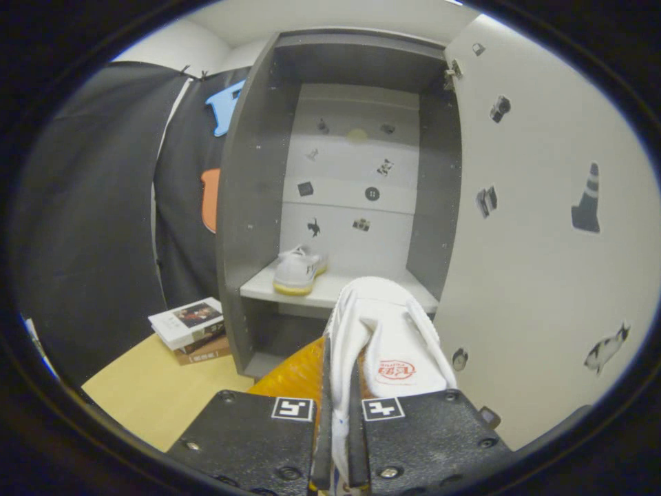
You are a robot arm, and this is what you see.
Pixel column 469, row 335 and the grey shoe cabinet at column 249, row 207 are 42 centimeters apart.
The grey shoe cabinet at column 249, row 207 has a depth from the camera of 38 centimeters.
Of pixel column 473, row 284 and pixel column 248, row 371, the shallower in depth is pixel column 473, row 284.
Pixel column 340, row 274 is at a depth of 49 centimeters.
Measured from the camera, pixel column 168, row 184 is 69 centimeters away.
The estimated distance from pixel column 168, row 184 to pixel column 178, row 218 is 18 centimeters.
